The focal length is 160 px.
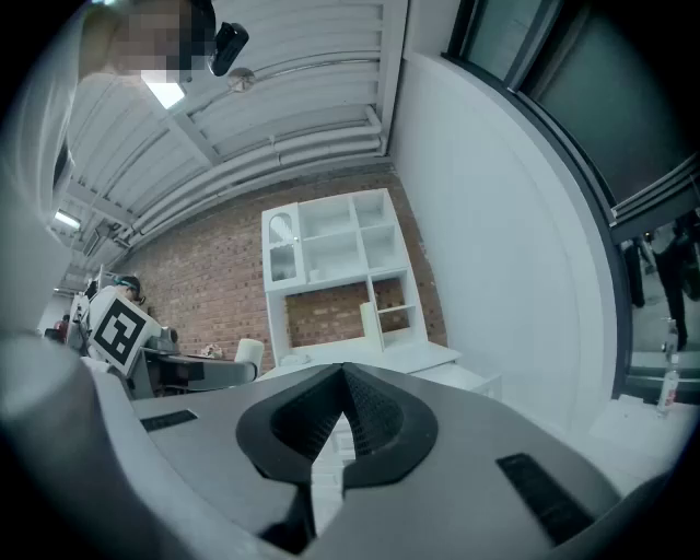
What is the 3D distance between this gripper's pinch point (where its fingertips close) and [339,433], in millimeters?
549

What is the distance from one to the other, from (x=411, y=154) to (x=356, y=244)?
921 millimetres

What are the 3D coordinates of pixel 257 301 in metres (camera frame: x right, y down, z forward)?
(-0.797, 0.183, 1.313)

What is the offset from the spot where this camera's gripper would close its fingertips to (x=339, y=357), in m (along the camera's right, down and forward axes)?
(-0.058, 0.435, 0.881)

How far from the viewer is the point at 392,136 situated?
1.37 metres

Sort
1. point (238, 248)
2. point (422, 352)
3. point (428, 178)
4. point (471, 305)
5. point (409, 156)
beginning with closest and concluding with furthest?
point (422, 352) < point (471, 305) < point (428, 178) < point (409, 156) < point (238, 248)

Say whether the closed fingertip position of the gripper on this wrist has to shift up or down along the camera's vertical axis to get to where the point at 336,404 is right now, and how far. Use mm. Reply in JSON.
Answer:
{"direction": "down", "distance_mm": 29}

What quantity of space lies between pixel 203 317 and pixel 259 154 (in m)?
1.62

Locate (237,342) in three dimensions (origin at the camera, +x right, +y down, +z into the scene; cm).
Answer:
(-99.1, 55.7, 124.9)

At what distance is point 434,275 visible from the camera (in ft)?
4.20

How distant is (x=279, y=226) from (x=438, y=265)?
4.040ft

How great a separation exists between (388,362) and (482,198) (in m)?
0.94

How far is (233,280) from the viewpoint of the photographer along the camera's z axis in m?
1.36

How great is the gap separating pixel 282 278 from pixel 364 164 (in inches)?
57.77

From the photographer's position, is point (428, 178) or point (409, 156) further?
point (409, 156)

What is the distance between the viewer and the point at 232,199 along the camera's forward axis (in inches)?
60.89

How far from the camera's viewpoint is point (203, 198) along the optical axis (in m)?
1.41

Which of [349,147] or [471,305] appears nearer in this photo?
[471,305]

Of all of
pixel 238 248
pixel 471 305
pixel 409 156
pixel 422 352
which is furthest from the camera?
pixel 238 248

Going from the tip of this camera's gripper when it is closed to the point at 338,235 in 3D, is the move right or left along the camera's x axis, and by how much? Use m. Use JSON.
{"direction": "left", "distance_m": 0.072}

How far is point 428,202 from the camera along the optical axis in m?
1.14

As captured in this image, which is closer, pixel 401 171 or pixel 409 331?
pixel 409 331

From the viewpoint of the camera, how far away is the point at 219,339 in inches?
49.46

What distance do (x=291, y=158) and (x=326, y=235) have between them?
930 millimetres

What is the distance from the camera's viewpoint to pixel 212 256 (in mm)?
1415

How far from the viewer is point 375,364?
0.75 meters

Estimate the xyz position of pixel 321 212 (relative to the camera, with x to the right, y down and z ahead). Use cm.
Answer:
(-23.6, -55.3, 128.7)
